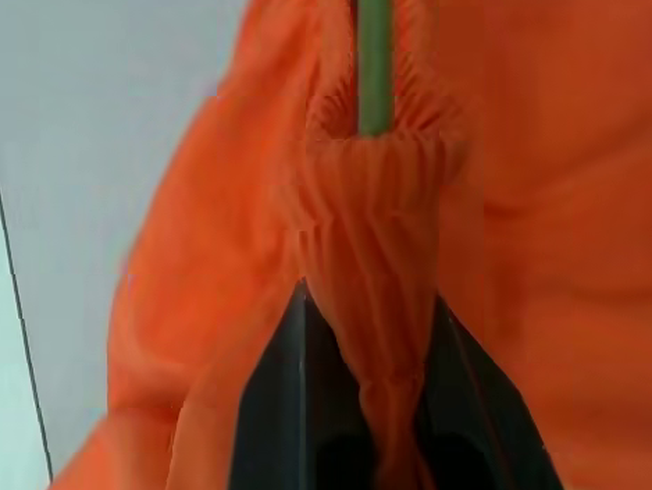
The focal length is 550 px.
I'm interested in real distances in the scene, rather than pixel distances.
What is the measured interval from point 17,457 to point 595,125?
0.290 meters

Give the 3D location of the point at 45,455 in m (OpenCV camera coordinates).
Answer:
(-0.134, 0.101, 0.254)

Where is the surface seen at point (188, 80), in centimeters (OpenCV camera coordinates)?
(-6.5, -7.8, 25.8)

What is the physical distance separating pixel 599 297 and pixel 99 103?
241 millimetres

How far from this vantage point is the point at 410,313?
6.6 centimetres

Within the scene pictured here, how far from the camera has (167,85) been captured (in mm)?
262

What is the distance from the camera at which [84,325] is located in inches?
10.06

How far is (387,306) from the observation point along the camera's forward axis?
6.5 centimetres

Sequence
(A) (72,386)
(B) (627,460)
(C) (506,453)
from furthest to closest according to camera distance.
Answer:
(A) (72,386)
(B) (627,460)
(C) (506,453)

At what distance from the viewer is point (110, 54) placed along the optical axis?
0.910ft

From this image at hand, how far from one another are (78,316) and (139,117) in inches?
3.95

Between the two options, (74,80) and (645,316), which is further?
(74,80)

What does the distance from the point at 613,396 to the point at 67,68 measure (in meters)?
0.288

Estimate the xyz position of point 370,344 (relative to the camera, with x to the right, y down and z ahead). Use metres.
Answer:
(0.005, 0.012, 0.065)

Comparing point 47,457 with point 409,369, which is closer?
point 409,369

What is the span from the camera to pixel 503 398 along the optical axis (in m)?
0.066

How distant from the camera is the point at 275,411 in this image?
62 millimetres

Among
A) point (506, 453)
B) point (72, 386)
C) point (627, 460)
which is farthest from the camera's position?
point (72, 386)

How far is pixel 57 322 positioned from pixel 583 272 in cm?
23.1

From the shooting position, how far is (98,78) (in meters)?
0.278

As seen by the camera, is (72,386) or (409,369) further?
(72,386)

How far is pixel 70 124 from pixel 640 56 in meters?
0.254

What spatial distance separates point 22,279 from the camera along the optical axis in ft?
0.898
